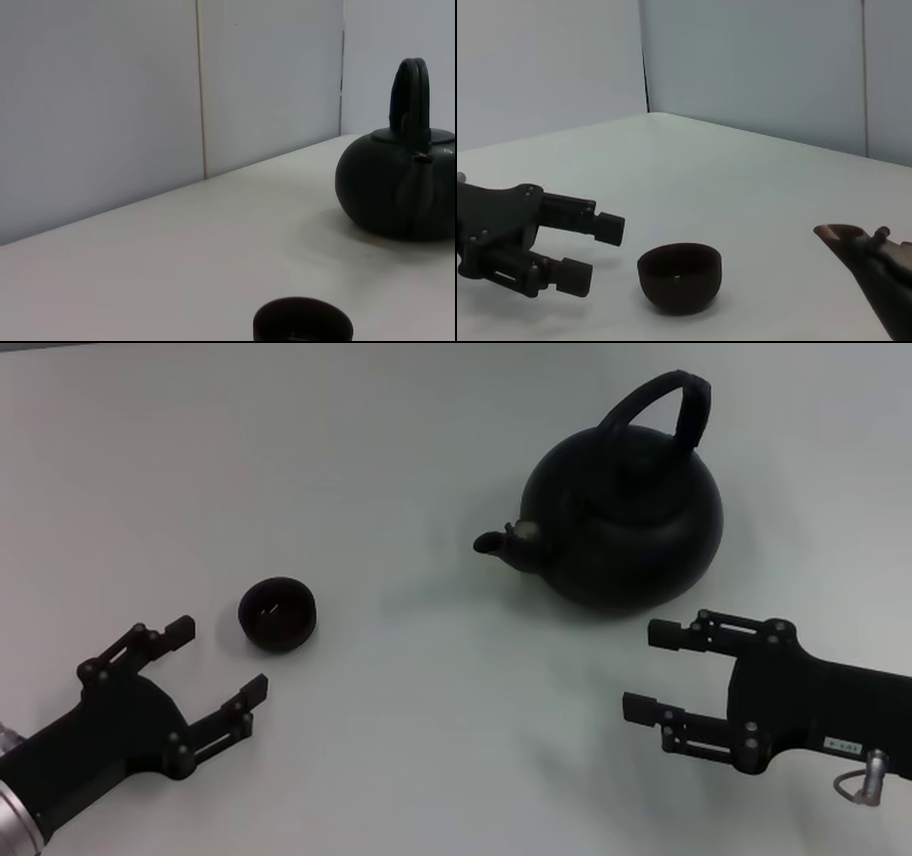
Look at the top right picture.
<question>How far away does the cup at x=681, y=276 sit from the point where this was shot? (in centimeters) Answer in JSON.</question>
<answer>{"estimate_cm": 40.9}</answer>
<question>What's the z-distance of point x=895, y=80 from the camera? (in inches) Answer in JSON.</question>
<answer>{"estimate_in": 26.2}</answer>
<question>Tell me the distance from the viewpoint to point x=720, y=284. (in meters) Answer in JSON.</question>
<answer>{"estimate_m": 0.430}</answer>
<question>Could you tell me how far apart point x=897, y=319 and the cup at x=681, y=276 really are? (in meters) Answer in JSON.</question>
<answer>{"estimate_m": 0.169}</answer>
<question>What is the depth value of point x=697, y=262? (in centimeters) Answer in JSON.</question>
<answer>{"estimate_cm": 43.6}</answer>
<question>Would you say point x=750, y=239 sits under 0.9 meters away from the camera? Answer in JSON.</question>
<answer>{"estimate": true}</answer>
